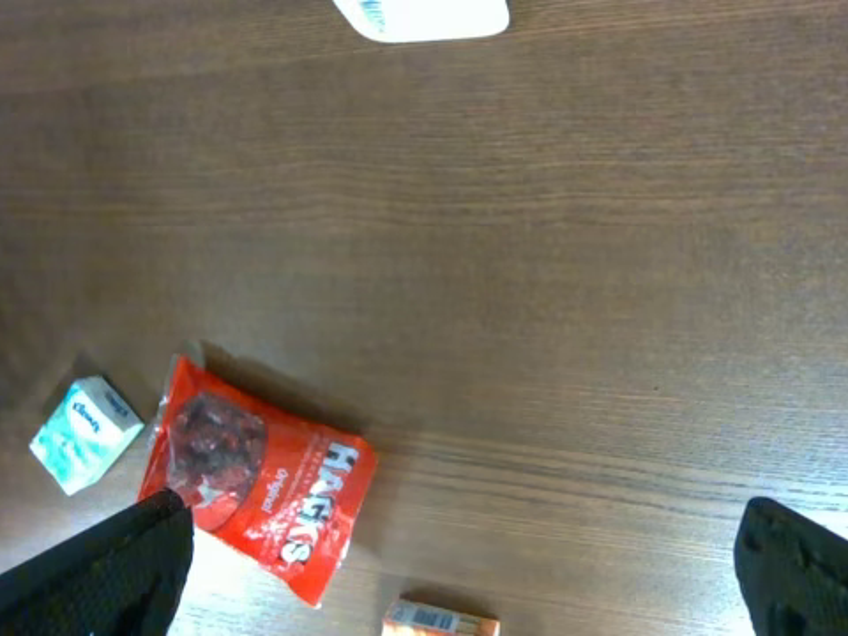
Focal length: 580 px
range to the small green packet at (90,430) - 41 centimeters
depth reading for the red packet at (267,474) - 37 centimeters
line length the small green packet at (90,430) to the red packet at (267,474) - 15 centimeters
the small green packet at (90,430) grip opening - 7 centimeters
